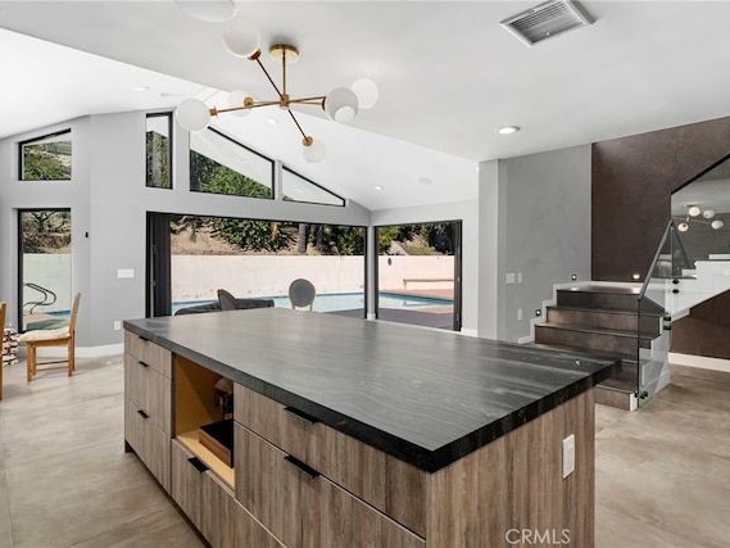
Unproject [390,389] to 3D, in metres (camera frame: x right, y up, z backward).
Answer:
(0.07, -0.33, -1.18)

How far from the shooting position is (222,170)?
716cm

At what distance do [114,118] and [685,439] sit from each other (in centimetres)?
712

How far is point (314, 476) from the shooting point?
1104 millimetres

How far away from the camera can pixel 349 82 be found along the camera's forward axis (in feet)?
9.34

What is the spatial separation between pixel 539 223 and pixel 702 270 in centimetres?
171

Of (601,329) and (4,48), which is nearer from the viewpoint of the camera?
(4,48)

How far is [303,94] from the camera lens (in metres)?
3.08

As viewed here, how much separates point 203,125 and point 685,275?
4558mm

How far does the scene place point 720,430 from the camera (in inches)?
122

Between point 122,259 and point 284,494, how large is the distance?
561 centimetres

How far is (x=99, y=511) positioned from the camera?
83.8 inches

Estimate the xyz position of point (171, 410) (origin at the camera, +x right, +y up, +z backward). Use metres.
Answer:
(-0.93, -0.65, -2.01)

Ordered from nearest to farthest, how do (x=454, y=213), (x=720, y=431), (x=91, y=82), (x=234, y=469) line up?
1. (x=234, y=469)
2. (x=720, y=431)
3. (x=91, y=82)
4. (x=454, y=213)

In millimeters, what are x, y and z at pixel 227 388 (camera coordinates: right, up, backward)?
(-680, -565, -2081)

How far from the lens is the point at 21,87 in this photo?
4.25 metres

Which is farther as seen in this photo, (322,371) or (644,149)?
(644,149)

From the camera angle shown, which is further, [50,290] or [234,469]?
[50,290]

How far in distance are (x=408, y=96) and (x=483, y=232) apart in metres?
2.32

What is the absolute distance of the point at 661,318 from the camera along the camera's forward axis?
397 cm

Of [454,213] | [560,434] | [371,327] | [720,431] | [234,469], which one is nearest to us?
[560,434]

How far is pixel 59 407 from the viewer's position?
3.69 m

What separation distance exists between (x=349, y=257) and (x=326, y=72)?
6571 mm
